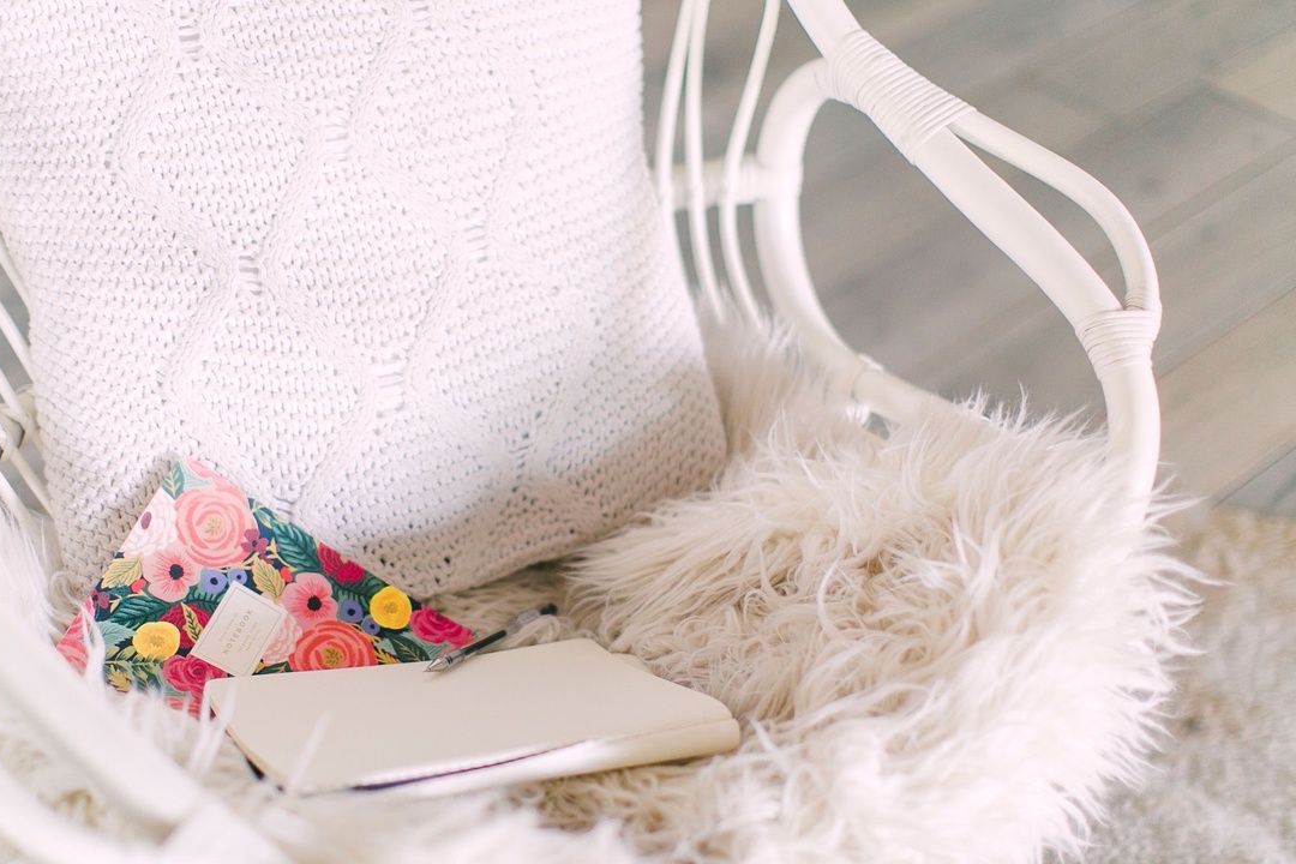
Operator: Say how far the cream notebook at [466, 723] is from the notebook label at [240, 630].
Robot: My estimate is 122 mm.
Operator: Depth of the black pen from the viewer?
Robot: Maybe 592 mm.
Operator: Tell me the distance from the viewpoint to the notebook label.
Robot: That's 585 mm.
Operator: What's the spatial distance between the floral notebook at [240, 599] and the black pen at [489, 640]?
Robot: I get 107 mm.
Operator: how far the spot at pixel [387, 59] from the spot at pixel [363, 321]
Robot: About 110 mm, straight-line.
